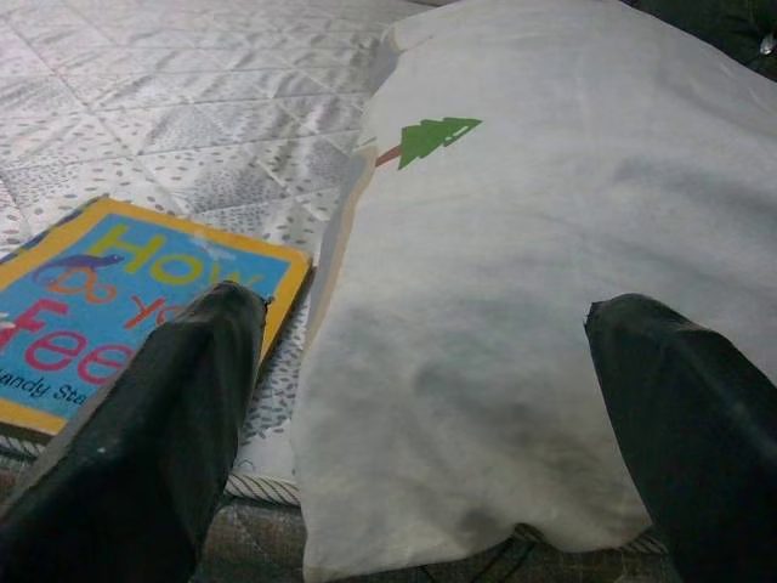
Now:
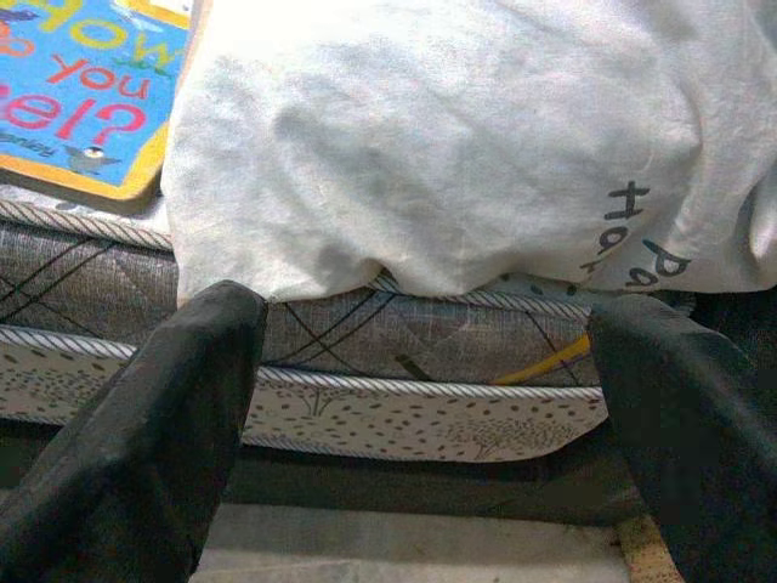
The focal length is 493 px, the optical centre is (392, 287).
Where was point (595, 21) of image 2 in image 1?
[755, 265]
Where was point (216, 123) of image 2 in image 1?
[349, 373]
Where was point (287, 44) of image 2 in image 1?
[424, 299]
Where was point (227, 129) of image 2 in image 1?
[360, 379]
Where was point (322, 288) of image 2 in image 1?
[463, 550]
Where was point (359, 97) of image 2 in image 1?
[504, 352]
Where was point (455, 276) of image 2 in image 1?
[613, 528]
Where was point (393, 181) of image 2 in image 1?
[543, 435]
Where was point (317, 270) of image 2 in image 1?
[458, 531]
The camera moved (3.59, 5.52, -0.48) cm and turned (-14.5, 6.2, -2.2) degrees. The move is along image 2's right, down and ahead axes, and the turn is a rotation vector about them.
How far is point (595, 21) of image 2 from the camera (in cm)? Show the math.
Match in image 1: (755, 265)
Lens distortion: small
With the camera's turn undone = (755, 265) rotated by (14.5, -6.2, 2.2) degrees = (693, 155)
Disparity in y = 155 - 21 = 134 px
Pixels from centre = 155 - 287 = -132 px
Depth = (focal length * move down - pixels from centre * move ahead) / disparity = (493 * 5.52 - (-132) * (-0.48)) / 134 = (2721.36 - 63.36) / 134 = 2658 / 134 = 19.8 cm
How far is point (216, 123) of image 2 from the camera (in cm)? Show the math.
Match in image 1: (349, 373)
Lens distortion: small
With the camera's turn undone = (349, 373) rotated by (14.5, -6.2, 2.2) degrees = (294, 245)
Disparity in y = 245 - 123 = 122 px
Pixels from centre = 245 - 287 = -42 px
Depth = (focal length * move down - pixels from centre * move ahead) / disparity = (493 * 5.52 - (-42) * (-0.48)) / 122 = (2721.36 - 20.16) / 122 = 2701.2 / 122 = 22.1 cm
